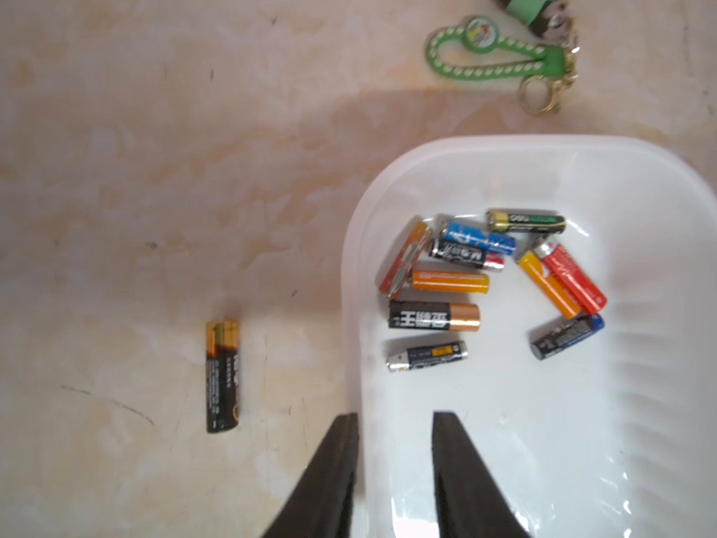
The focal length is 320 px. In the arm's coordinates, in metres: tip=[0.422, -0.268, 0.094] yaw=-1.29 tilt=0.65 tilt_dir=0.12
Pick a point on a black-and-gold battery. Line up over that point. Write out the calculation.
Black-and-gold battery: at (222, 362)
Spot straight below the gripper: (374, 375)
Error right in the picture ≈ -0.074 m
Error up in the picture ≈ 0.009 m
Picture right, in the arm's axes = (cos(yaw), sin(yaw)) = (cos(-1.29), sin(-1.29)) = (0.277, -0.961)
Picture up, in the arm's axes = (-sin(yaw), cos(yaw)) = (0.961, 0.277)
Move = error right × picture right + error up × picture up = -0.074 × (0.277, -0.961) + 0.009 × (0.961, 0.277) = (-0.012, 0.074) m
New position = tip + move = (0.422, -0.268) + (-0.012, 0.074) = (0.410, -0.194) m
Length of the move = √((-0.012)² + 0.074²) = 0.075 m
Lined up already (within 0.02 m)? 0.075 ≥ 0.02, so no
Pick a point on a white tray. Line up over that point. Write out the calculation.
White tray: at (622, 435)
Spot straight below the gripper: (374, 375)
Error right in the picture ≈ 0.141 m
Error up in the picture ≈ -0.034 m
Picture right, in the arm's axes = (cos(yaw), sin(yaw)) = (cos(-1.29), sin(-1.29)) = (0.277, -0.961)
Picture up, in the arm's axes = (-sin(yaw), cos(yaw)) = (0.961, 0.277)
Move = error right × picture right + error up × picture up = 0.141 × (0.277, -0.961) + (-0.034) × (0.961, 0.277) = (0.006, -0.145) m
New position = tip + move = (0.422, -0.268) + (0.006, -0.145) = (0.428, -0.413) m
Length of the move = √(0.006² + (-0.145)²) = 0.145 m
Lined up already (within 0.02 m)? 0.145 ≥ 0.02, so no
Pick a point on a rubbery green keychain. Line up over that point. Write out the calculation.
Rubbery green keychain: at (548, 64)
Spot straight below the gripper: (374, 375)
Error right in the picture ≈ 0.107 m
Error up in the picture ≈ 0.174 m
Picture right, in the arm's axes = (cos(yaw), sin(yaw)) = (cos(-1.29), sin(-1.29)) = (0.277, -0.961)
Picture up, in the arm's axes = (-sin(yaw), cos(yaw)) = (0.961, 0.277)
Move = error right × picture right + error up × picture up = 0.107 × (0.277, -0.961) + 0.174 × (0.961, 0.277) = (0.197, -0.055) m
New position = tip + move = (0.422, -0.268) + (0.197, -0.055) = (0.619, -0.323) m
Length of the move = √(0.197² + (-0.055)²) = 0.205 m
Lined up already (within 0.02 m)? 0.205 ≥ 0.02, so no
